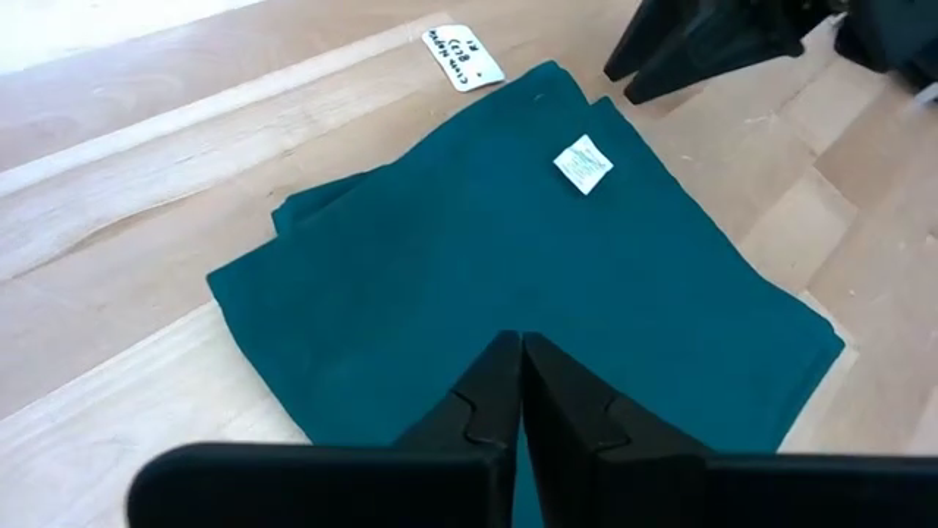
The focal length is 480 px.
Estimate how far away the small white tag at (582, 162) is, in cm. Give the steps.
True size ≈ 2.6 cm
Opposite edges: (568, 148), (600, 179)
Apparent size = √((600 - 568)² + (179 - 148)²) = 45 px
Depth = focal length × true size / apparent size = 480 × 2.6 / 45 = 27.7 cm
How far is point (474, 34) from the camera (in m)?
0.306
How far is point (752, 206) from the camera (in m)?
0.313
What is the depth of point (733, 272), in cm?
28.1
